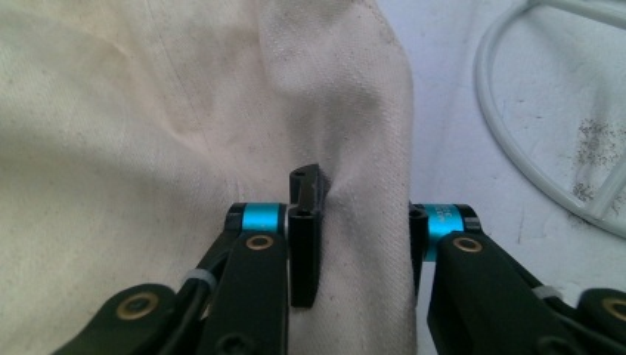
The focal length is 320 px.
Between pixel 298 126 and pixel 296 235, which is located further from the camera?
pixel 298 126

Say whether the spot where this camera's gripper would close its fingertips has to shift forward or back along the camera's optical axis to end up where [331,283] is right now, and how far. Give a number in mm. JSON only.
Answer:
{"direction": "back", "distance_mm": 27}

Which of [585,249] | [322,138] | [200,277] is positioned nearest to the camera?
[200,277]

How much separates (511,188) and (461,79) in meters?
0.057

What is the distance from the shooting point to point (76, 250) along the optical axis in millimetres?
112

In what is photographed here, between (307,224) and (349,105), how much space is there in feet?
0.119

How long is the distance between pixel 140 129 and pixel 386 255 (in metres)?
0.107

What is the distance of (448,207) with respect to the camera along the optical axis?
83 millimetres

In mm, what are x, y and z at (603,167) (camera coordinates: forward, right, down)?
(136, 124, -4)

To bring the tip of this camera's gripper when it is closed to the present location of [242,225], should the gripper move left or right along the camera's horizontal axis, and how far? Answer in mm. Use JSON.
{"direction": "left", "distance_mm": 28}

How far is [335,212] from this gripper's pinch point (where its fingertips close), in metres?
0.024

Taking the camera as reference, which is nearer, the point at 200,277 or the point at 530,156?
the point at 200,277

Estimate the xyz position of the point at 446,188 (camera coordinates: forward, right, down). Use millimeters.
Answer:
(133, 55, 5)

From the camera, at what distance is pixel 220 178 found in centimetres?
12.0

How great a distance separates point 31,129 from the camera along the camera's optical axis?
116 millimetres

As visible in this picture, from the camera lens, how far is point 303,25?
10.4 centimetres

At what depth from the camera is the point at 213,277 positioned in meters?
0.069

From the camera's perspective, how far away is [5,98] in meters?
0.118

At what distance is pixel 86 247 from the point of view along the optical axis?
112mm

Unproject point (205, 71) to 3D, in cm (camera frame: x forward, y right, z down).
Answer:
(14.6, -4.9, -4.8)

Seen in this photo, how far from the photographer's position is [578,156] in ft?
0.452

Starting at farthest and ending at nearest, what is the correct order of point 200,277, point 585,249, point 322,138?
point 585,249
point 322,138
point 200,277

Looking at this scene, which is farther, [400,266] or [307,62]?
[307,62]

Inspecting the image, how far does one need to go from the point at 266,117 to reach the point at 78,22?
0.117 meters

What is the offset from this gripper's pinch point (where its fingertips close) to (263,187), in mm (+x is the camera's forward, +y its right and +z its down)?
(5, -28, -4)

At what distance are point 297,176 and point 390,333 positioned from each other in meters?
0.047

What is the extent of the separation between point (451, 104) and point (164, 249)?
0.135 metres
